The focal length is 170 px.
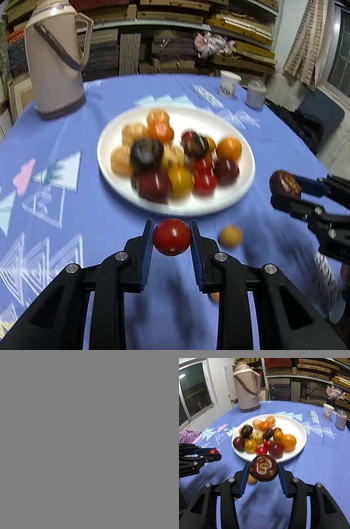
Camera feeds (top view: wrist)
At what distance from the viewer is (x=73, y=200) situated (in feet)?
0.679

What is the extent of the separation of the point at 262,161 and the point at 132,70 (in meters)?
1.322

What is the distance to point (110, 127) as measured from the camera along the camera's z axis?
0.876ft

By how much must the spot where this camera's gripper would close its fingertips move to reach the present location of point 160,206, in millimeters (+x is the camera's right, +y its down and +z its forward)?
(-13, -7, 52)

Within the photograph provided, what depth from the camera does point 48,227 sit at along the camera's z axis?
172mm

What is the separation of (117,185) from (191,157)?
0.111m

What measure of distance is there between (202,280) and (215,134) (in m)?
0.301

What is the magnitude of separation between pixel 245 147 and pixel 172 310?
0.276 m

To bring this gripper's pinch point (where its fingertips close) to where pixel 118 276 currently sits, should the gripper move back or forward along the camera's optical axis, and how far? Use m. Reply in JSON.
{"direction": "back", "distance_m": 0.066}

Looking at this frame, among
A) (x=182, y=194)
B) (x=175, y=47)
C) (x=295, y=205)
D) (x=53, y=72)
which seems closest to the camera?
(x=295, y=205)

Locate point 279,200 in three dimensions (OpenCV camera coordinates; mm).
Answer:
(96, 22, 129)

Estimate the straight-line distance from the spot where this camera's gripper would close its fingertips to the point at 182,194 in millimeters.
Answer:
82

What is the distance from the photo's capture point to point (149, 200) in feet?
0.574

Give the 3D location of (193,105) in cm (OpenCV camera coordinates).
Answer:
(5.3, -19.4, 43.2)

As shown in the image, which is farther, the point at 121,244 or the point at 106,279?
the point at 121,244

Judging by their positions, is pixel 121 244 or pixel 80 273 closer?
pixel 80 273

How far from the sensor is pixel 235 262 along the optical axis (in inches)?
2.80

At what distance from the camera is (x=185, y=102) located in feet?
1.452

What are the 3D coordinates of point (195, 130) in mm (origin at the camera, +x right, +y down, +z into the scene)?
(43, -92, 333)

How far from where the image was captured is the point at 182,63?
118.4cm

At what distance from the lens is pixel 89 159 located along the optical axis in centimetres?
26.3

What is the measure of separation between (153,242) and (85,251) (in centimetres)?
12.1

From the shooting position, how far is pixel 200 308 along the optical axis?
5.39 inches

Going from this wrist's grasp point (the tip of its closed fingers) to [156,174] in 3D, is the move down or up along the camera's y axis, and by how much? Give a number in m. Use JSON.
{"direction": "up", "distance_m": 0.042}

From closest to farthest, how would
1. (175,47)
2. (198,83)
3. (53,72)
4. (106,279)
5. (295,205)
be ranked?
(106,279) < (295,205) < (53,72) < (198,83) < (175,47)

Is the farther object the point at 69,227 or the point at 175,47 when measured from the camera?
the point at 175,47

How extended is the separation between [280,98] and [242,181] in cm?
171.6
